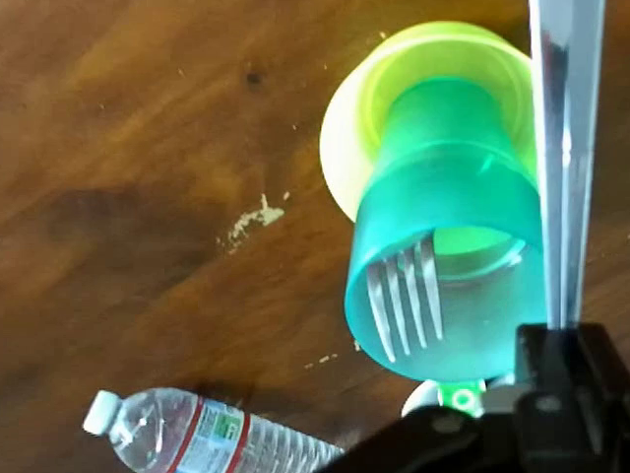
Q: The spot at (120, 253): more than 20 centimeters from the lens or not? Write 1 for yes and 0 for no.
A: 1
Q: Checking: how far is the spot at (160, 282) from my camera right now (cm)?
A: About 47.3 centimeters.
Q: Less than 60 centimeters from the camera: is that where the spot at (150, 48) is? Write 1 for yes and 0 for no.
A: 1
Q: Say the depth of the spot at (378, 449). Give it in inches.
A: About 4.3 inches.
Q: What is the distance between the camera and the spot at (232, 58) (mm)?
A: About 378 millimeters.
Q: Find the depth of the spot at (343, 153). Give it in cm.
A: About 34.9 centimeters.
